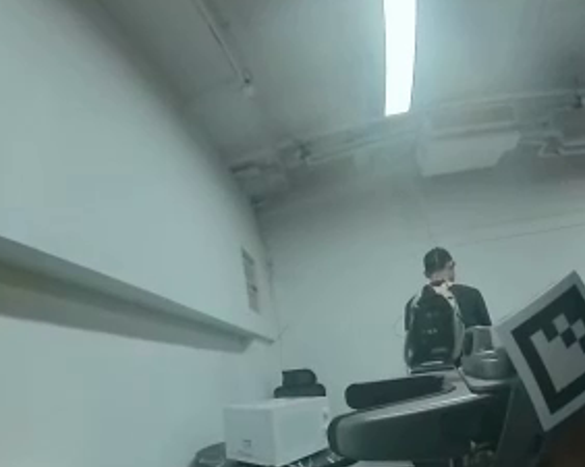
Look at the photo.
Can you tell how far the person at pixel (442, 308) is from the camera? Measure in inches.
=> 76.9 in
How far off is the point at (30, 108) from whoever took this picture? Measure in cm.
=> 73.3 cm
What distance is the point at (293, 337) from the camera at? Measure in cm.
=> 296.0 cm
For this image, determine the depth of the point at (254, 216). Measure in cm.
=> 321.1 cm
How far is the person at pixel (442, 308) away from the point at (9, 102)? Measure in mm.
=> 2259 mm
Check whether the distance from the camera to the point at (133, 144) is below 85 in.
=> yes
